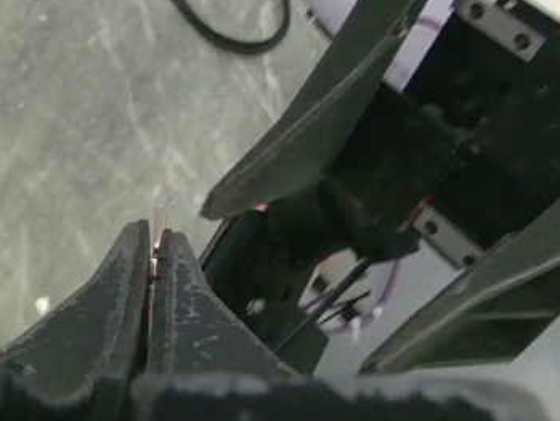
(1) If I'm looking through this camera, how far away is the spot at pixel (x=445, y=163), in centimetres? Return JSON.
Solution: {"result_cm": 26.9}
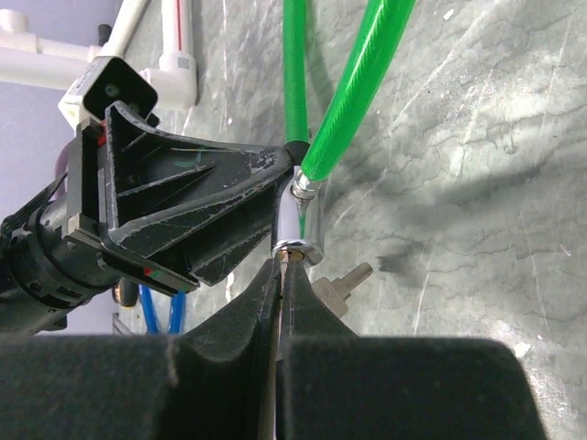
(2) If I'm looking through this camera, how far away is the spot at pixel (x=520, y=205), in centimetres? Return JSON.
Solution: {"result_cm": 13.1}
